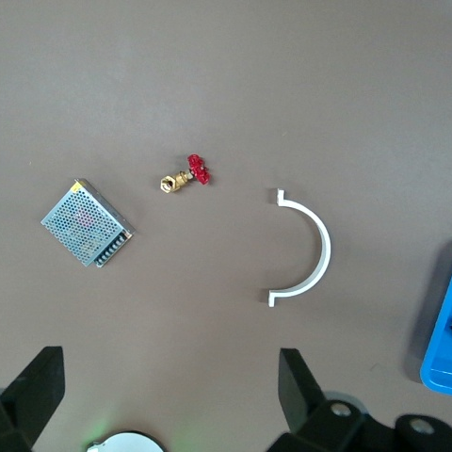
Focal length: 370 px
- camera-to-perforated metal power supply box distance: 0.62 metres
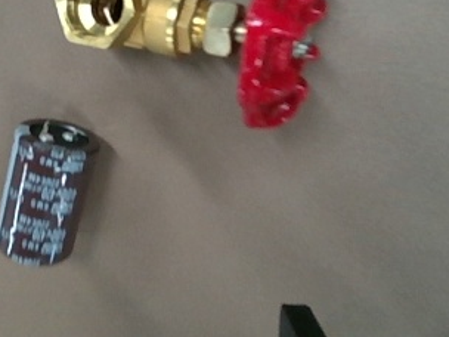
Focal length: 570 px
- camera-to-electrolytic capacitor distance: 0.19 metres
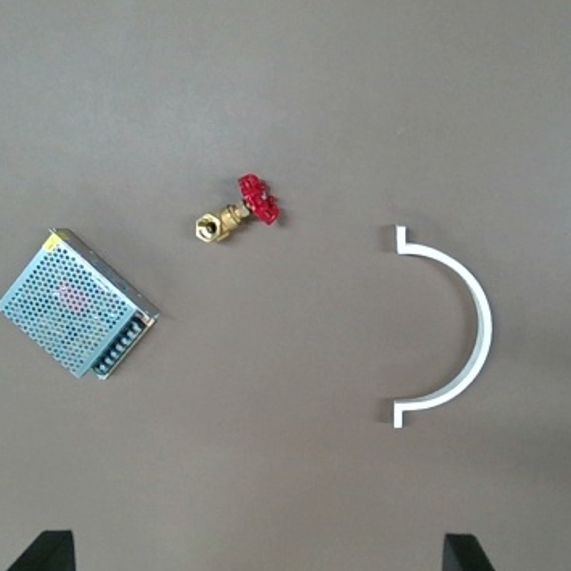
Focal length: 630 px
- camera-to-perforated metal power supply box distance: 0.62 metres
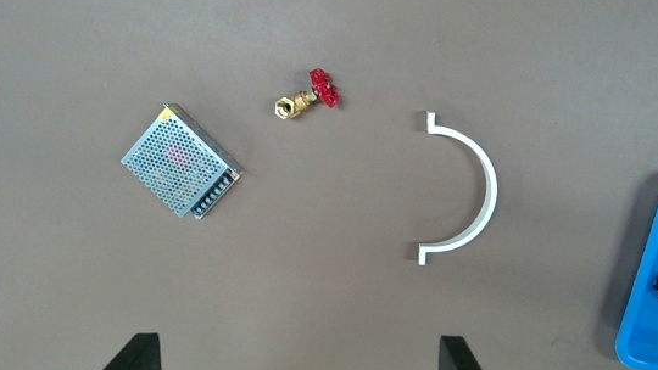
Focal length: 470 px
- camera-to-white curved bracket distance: 0.59 metres
